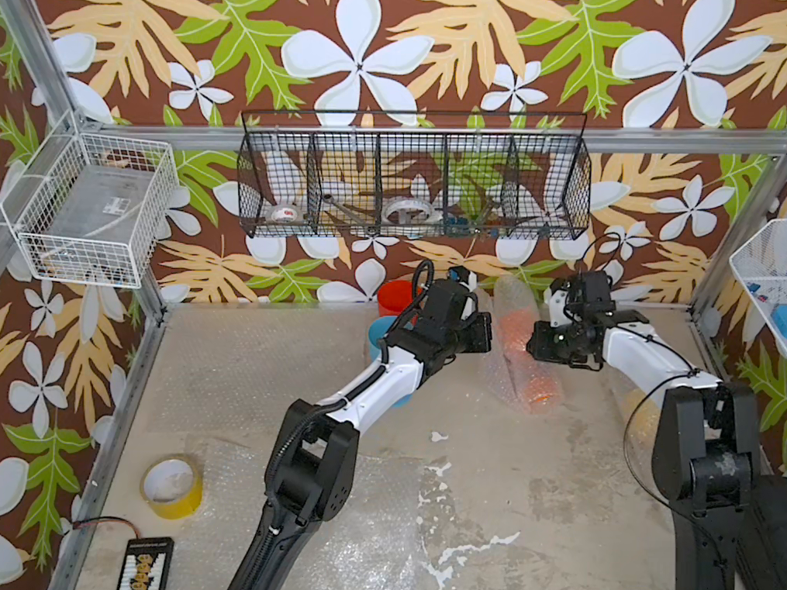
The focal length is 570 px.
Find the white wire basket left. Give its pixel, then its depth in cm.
(94, 208), 87.5 cm
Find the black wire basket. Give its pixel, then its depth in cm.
(339, 174), 101.9 cm
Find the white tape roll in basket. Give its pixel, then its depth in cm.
(406, 203), 100.0 cm
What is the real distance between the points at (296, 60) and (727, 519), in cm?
85.6
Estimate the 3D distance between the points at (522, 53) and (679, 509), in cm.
68.2
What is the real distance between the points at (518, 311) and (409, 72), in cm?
46.8
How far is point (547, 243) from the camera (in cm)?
114.4
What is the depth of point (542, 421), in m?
1.052
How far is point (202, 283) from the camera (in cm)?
122.6
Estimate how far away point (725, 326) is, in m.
1.188
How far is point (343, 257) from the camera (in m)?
1.177
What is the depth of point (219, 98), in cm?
91.7
